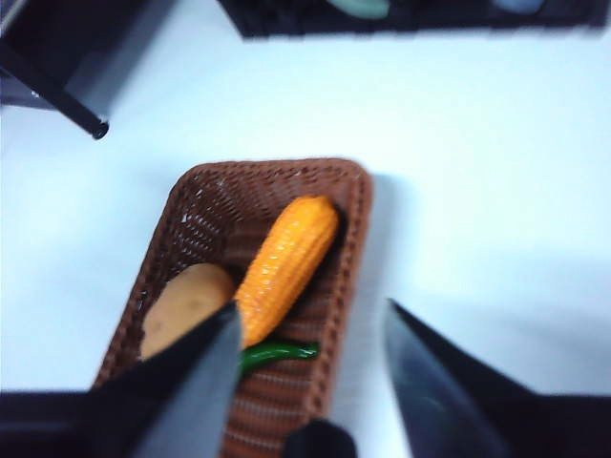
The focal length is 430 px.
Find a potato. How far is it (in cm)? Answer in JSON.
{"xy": [202, 288], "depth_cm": 31.9}
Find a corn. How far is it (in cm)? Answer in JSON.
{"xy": [296, 245], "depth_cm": 31.3}
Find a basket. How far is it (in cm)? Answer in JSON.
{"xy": [223, 205], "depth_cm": 39.6}
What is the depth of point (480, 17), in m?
0.395
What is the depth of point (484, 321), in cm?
29.9
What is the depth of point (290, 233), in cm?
31.6
